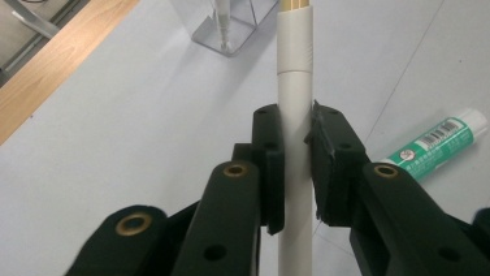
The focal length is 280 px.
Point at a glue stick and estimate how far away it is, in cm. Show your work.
Pixel: (438, 145)
Opposite edges: (428, 131), (446, 160)
Span in the image = √((446 - 428)² + (160 - 131)²) = 34 px
True span ≈ 2.3 cm
Depth = focal length × true span / span in the image = 280 × 2.3 / 34 = 18.9 cm
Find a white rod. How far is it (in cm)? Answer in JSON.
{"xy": [293, 18], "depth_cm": 9.3}
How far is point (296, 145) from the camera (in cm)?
10.0
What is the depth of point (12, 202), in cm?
25.0
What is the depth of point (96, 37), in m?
0.34
